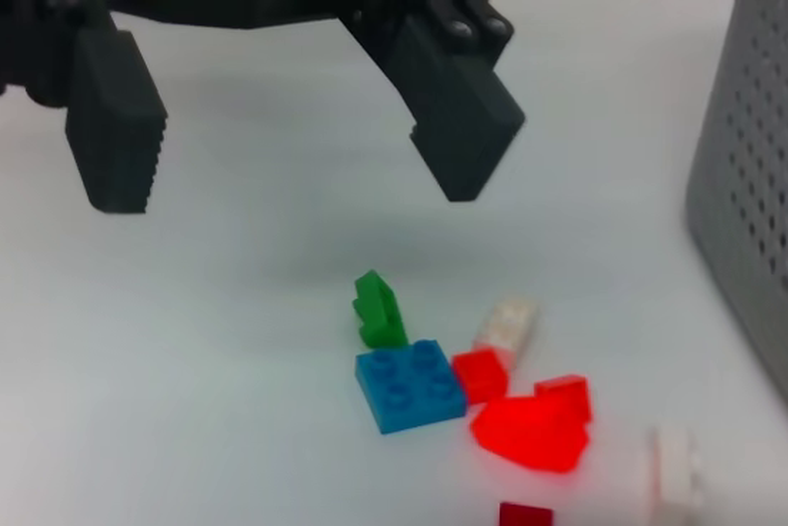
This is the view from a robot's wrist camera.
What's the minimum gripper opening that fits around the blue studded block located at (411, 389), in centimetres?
3.1
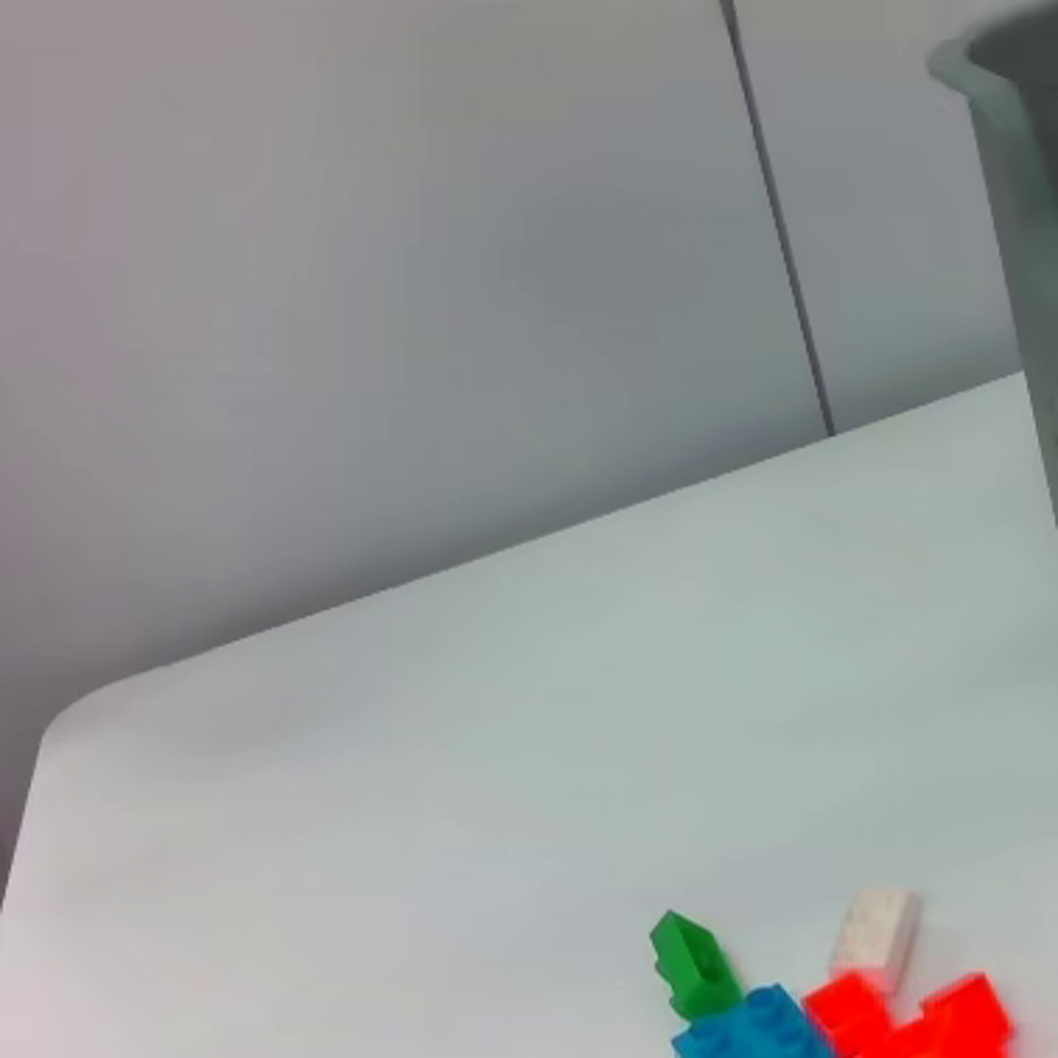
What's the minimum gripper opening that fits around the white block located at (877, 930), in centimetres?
1.8
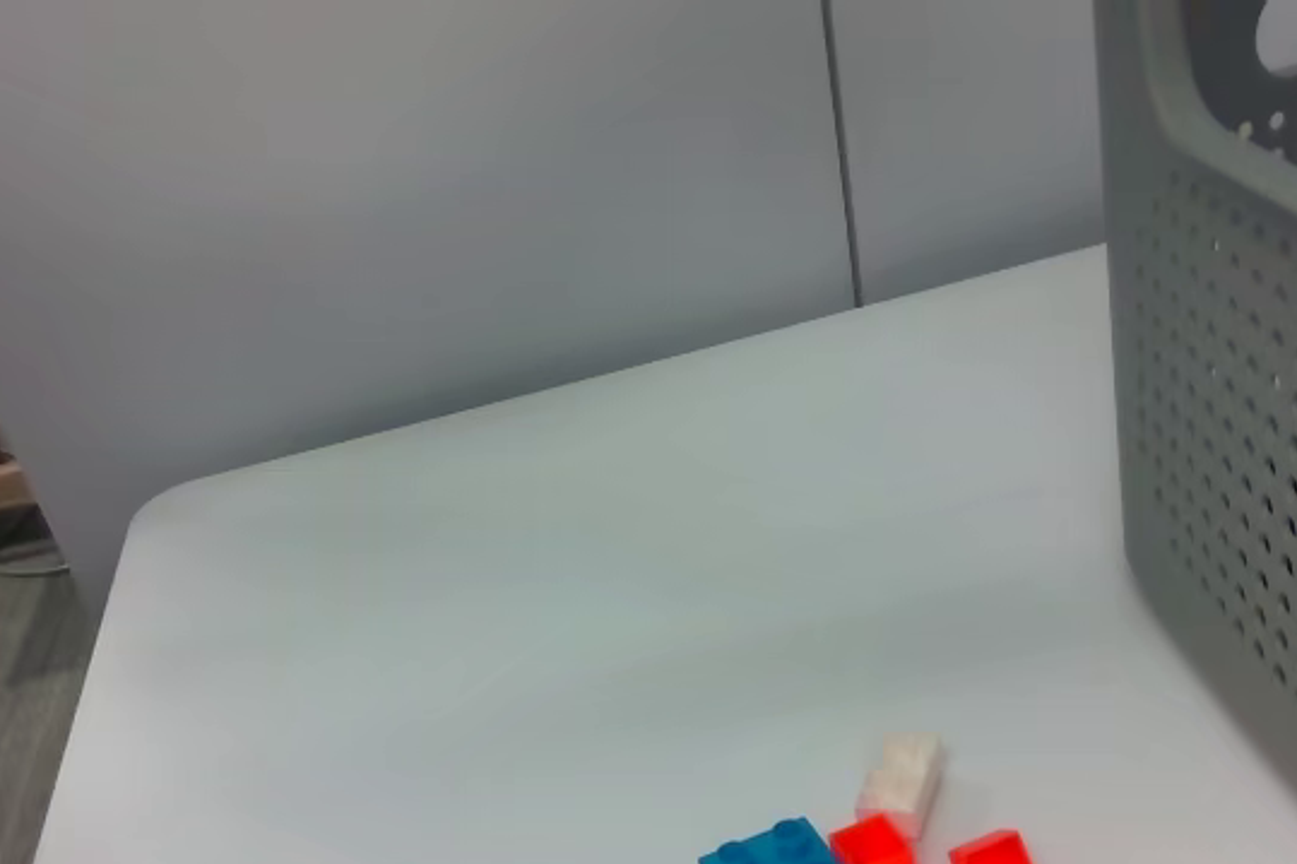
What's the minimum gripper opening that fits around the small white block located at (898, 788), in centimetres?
1.7
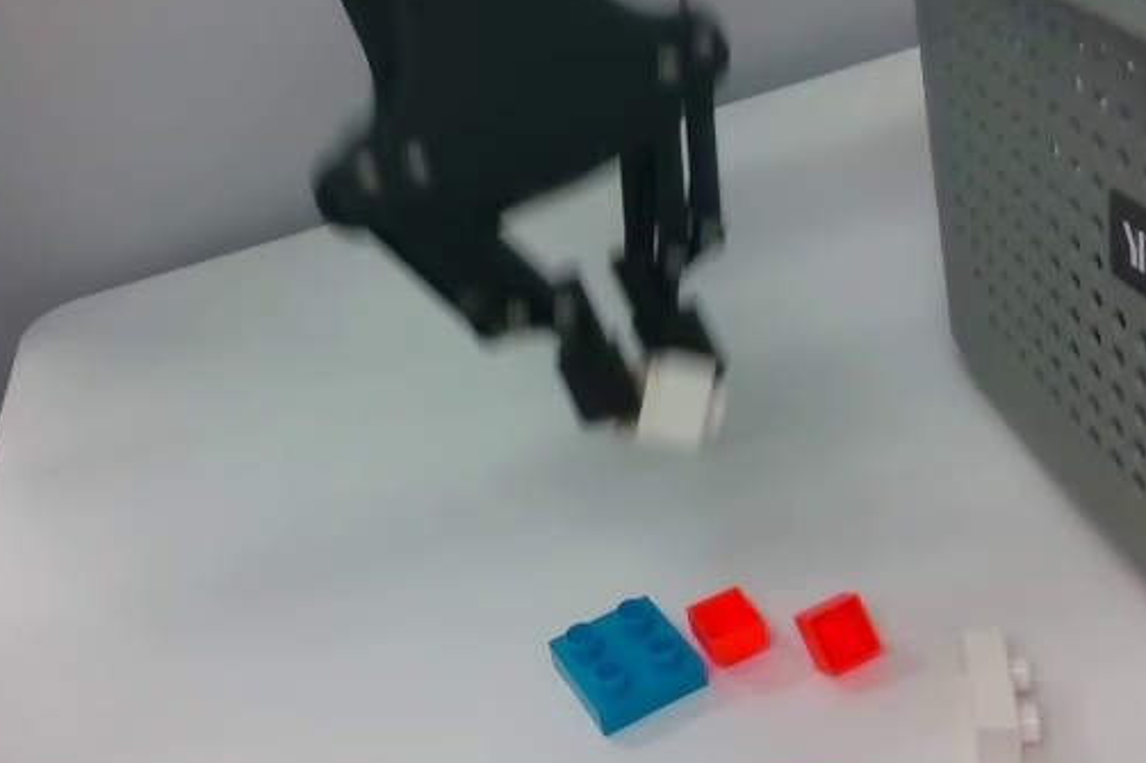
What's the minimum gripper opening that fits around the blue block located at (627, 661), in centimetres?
3.2
